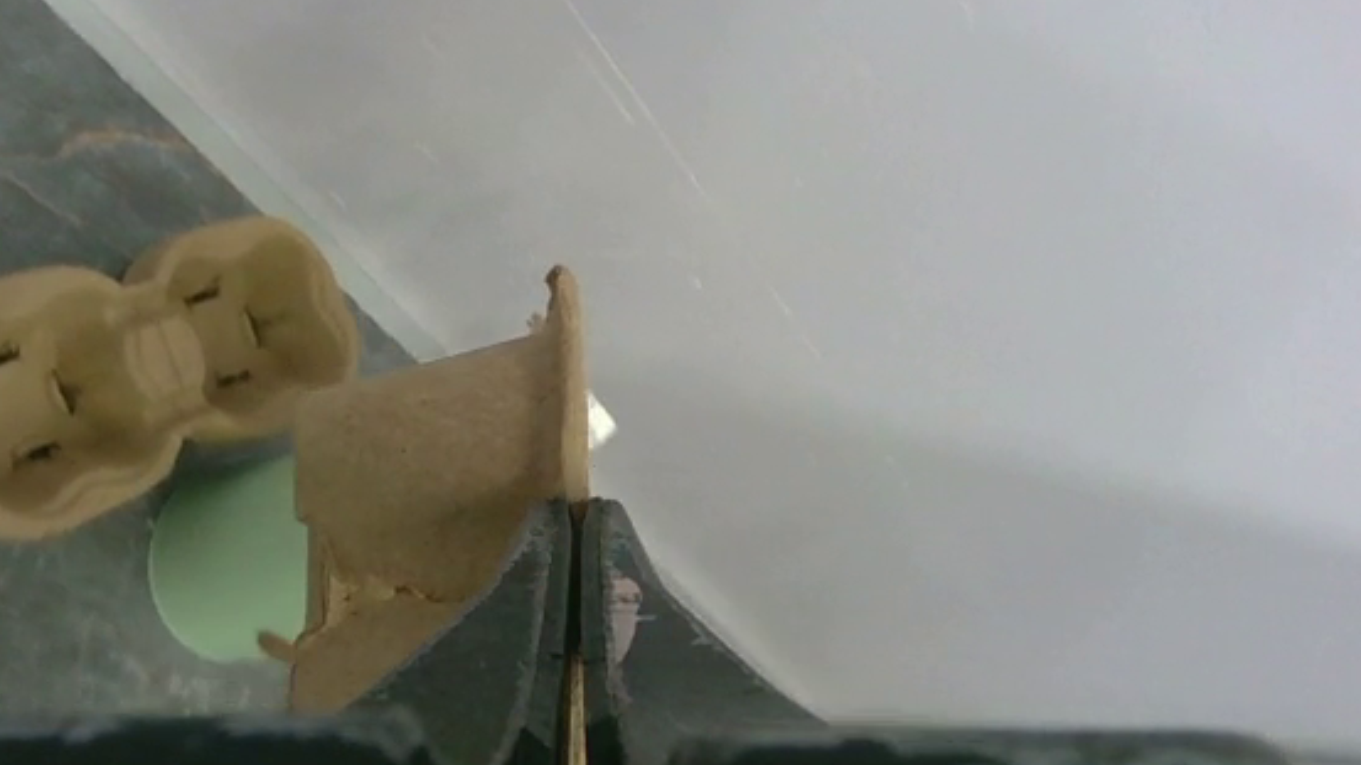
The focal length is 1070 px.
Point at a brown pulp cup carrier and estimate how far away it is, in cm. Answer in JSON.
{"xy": [171, 357], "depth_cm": 48.5}
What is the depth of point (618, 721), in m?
0.076
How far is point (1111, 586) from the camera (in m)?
0.725
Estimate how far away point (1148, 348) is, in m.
0.547
